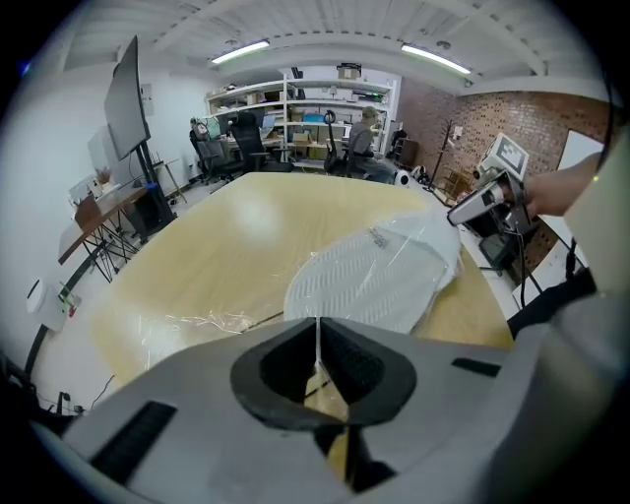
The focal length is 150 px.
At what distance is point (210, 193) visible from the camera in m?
2.217

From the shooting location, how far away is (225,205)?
29.6 centimetres

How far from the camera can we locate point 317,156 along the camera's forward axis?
10.968ft

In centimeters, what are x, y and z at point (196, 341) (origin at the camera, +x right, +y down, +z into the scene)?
(-11.3, 8.9, 10.4)

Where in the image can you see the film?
[318,339]

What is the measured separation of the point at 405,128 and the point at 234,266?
791.6cm

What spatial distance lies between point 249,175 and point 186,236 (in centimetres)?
34.4

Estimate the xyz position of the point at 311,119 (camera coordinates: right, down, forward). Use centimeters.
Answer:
(-8.6, -240.7, 229.0)

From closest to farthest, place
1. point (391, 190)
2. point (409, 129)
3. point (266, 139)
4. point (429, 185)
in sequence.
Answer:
1. point (391, 190)
2. point (266, 139)
3. point (429, 185)
4. point (409, 129)

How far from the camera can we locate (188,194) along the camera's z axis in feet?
7.337

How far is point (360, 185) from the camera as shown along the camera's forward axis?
16.51 inches

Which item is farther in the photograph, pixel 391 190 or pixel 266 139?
pixel 266 139

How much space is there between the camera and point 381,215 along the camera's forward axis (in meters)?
0.291

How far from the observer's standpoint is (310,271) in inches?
6.80

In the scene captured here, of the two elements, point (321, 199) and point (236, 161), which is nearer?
point (321, 199)

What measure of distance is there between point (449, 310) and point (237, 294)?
0.246 meters

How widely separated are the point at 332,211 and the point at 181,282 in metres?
0.273

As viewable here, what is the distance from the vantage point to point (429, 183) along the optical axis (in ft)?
9.891
